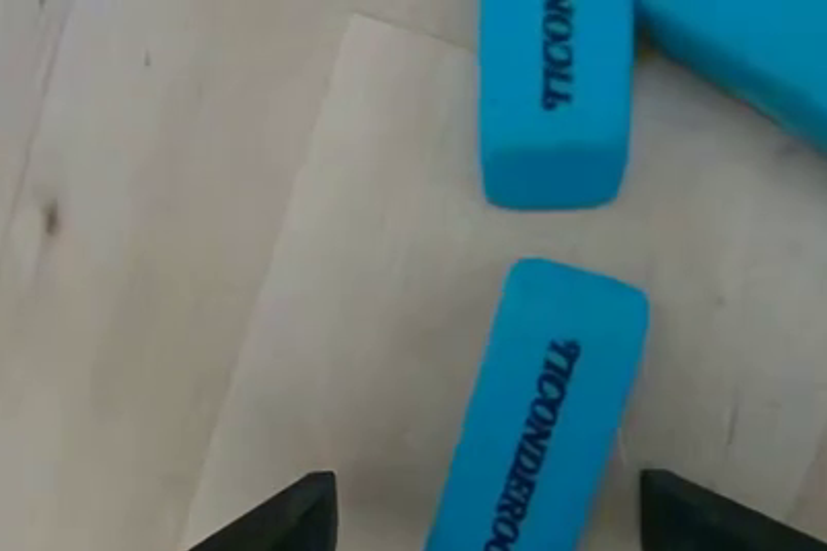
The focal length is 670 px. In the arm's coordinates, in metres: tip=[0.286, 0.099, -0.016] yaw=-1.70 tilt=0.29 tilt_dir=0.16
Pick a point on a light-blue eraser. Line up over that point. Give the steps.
Light-blue eraser: pixel (564, 352)
Spot straight below the gripper: (486, 492)
Error right in the picture ≈ 0.010 m
Error up in the picture ≈ 0.023 m
Picture right, in the arm's axes = (cos(yaw), sin(yaw)) = (cos(-1.70), sin(-1.70)) = (-0.129, -0.992)
Picture up, in the arm's axes = (-sin(yaw), cos(yaw)) = (0.992, -0.129)
Move = error right · picture right + error up · picture up = 0.010 · (-0.129, -0.992) + 0.023 · (0.992, -0.129) = (0.022, -0.013) m
New position = tip + move = (0.286, 0.099) + (0.022, -0.013) = (0.308, 0.086) m
Distance to move = √(0.022² + (-0.013)²) = 0.026 m
Lined up already (within 0.02 m)? 0.026 ≥ 0.02, so no
